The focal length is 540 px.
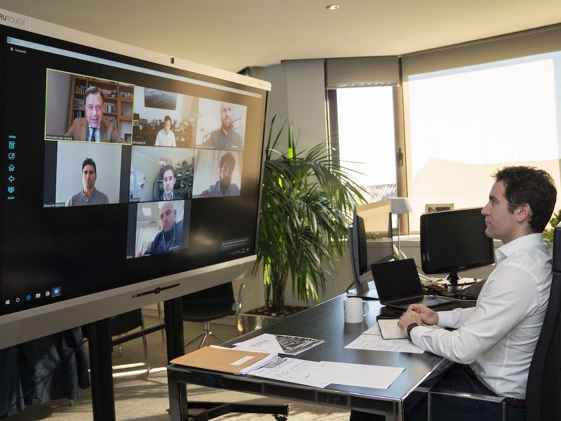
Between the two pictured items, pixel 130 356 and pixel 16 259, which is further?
pixel 130 356

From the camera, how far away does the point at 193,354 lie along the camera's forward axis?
2.06 metres

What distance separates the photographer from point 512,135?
18.8 feet

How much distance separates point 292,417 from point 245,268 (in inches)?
47.3

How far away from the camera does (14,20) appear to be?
5.64ft

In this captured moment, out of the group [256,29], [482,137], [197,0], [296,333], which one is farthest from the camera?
[482,137]

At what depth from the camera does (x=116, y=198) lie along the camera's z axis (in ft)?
7.05

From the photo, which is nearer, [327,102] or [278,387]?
[278,387]

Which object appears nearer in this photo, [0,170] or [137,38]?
[0,170]

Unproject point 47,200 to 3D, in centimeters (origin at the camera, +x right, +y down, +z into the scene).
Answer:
(-80, -3, 188)

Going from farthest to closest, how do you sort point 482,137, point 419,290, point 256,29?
point 482,137 > point 256,29 > point 419,290

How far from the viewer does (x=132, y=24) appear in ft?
15.2

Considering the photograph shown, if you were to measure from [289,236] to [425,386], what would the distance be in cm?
265

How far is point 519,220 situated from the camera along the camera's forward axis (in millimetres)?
2041

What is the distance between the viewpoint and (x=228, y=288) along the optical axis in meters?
4.94

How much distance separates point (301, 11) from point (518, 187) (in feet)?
9.82

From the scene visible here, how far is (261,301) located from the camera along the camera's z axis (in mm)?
6349

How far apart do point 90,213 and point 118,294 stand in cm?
38

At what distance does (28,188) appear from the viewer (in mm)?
1810

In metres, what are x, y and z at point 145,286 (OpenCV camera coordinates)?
(-0.58, 0.33, 2.37)

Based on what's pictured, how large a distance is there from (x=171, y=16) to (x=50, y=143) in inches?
115

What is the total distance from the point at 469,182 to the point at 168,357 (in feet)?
14.0

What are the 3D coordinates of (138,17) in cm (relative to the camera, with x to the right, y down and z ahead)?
(-115, -156, 445)
